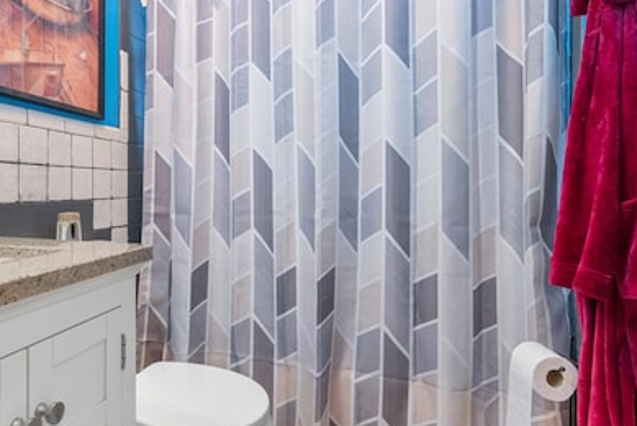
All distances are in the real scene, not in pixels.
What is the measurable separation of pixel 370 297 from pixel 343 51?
84 centimetres

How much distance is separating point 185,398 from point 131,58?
50.5 inches

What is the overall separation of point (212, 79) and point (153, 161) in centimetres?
39

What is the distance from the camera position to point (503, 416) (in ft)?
5.24

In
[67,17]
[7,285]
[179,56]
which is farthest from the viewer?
[179,56]

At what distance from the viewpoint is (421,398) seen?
1.66 metres

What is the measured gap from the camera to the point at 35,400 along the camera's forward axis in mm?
655

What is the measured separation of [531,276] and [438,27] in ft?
2.65

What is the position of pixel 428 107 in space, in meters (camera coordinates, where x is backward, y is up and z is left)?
(-1.60, 0.34, -0.34)

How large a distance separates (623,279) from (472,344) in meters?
0.64

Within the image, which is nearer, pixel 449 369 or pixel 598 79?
pixel 598 79

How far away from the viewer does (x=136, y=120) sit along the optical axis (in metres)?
1.82

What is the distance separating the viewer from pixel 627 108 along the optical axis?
1.05m

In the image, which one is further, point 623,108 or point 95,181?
point 95,181

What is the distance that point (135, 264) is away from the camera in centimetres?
89

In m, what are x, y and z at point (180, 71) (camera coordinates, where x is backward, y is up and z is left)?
(-1.74, 0.55, 0.53)

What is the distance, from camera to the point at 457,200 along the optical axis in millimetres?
1600

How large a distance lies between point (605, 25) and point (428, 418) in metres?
1.23

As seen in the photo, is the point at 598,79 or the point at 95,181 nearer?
the point at 598,79

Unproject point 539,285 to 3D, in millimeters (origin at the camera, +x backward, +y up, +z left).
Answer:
(-1522, -209, -625)

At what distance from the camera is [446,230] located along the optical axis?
5.24 feet

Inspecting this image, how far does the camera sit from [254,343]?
1747mm

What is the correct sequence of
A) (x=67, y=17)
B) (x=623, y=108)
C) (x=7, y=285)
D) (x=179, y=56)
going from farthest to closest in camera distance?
(x=179, y=56), (x=67, y=17), (x=623, y=108), (x=7, y=285)
